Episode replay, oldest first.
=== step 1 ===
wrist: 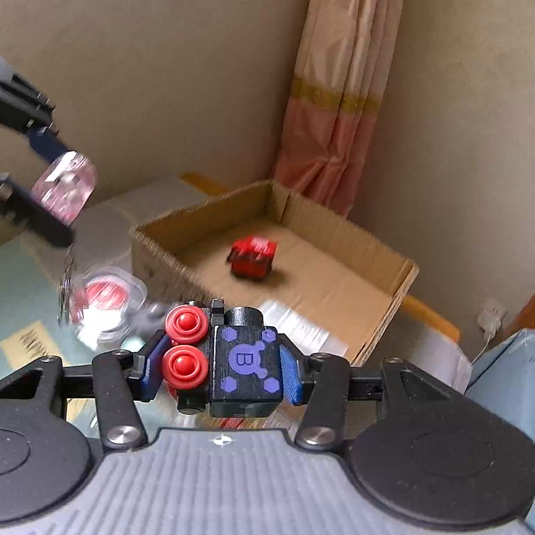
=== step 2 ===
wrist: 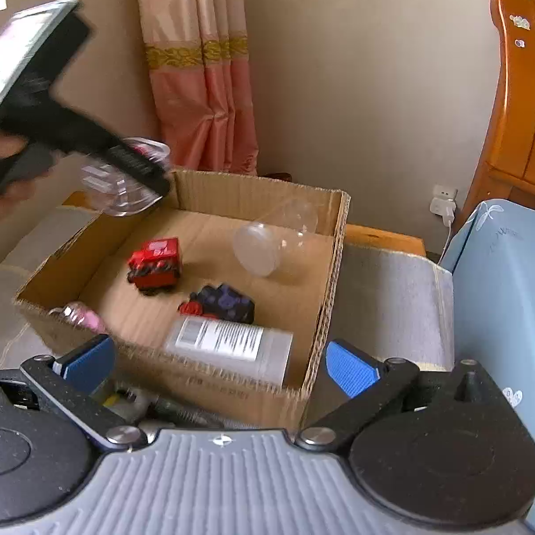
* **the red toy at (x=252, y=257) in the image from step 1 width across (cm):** 5
